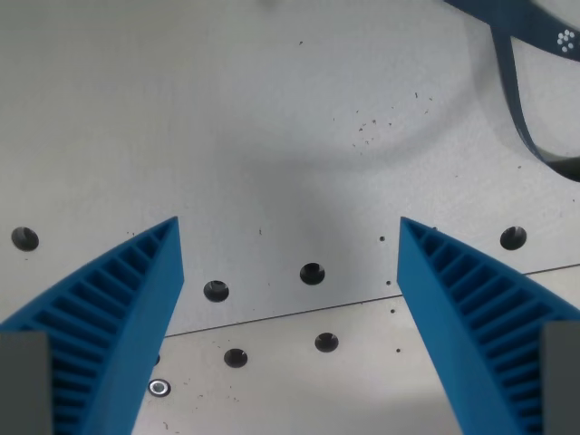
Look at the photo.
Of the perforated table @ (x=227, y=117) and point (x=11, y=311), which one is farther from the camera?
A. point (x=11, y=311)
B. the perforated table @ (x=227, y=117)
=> A
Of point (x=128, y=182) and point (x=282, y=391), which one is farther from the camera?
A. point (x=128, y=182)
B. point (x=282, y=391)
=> B
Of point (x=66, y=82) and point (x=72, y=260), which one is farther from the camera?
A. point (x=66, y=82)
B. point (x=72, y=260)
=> B
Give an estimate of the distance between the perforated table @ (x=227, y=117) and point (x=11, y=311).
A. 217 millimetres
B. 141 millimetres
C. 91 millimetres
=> A
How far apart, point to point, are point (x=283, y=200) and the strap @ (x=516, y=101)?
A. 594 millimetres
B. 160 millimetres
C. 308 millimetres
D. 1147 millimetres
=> B
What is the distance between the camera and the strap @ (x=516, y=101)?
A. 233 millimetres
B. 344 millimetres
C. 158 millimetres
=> B
